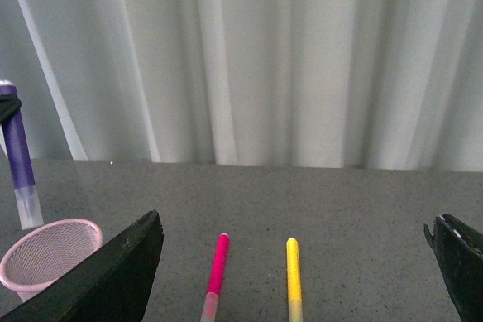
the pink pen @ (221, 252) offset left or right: Left 6.7 cm.
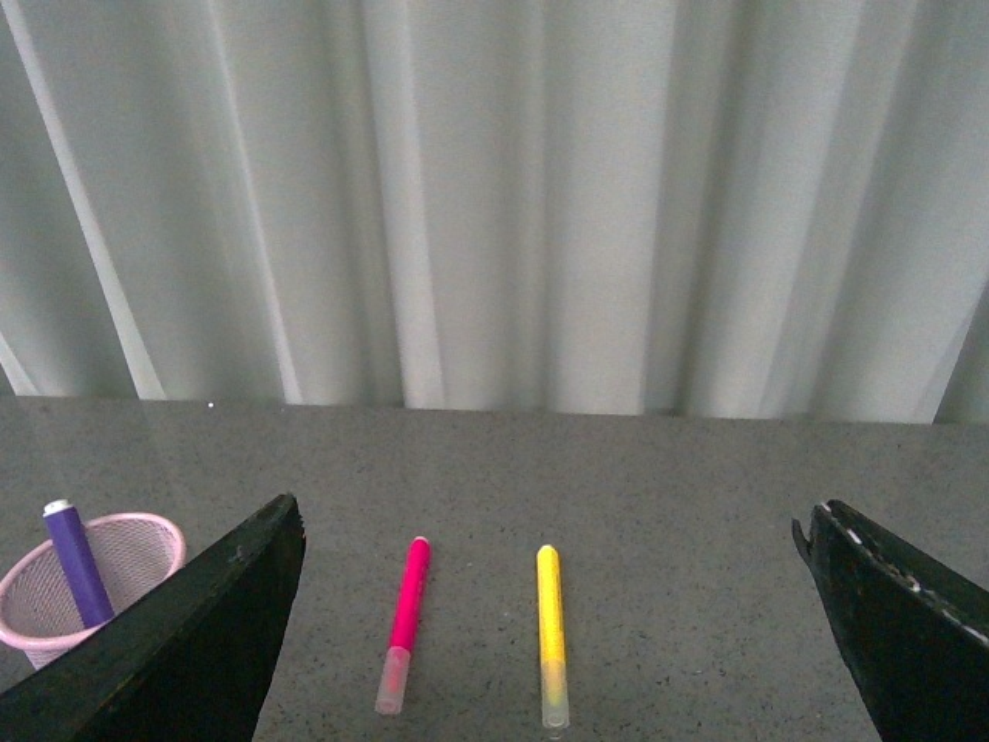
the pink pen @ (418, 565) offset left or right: Left 6.5 cm.
